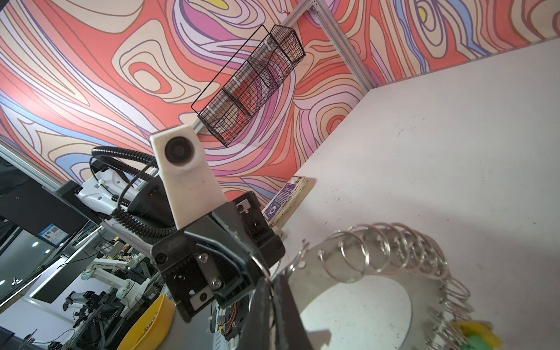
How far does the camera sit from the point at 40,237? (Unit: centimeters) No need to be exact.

Close to 68 cm.

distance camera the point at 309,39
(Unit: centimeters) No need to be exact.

71 cm or so.

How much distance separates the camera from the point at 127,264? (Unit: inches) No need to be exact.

Roughly 41 in from the viewpoint.

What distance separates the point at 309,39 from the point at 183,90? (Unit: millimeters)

Around 479 mm.

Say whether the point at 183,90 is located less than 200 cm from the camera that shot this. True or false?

True.

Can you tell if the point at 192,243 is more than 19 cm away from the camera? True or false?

False.

